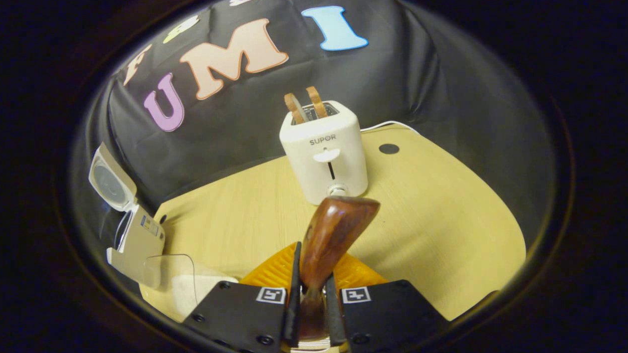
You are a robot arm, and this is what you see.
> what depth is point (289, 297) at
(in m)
0.064 meters.
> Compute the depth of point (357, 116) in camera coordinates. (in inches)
23.1 inches.
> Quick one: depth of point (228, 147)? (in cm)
62.2 centimeters.
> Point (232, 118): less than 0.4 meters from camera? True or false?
False.
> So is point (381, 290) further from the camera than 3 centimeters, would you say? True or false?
True.
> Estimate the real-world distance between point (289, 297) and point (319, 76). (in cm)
64.3 centimeters.
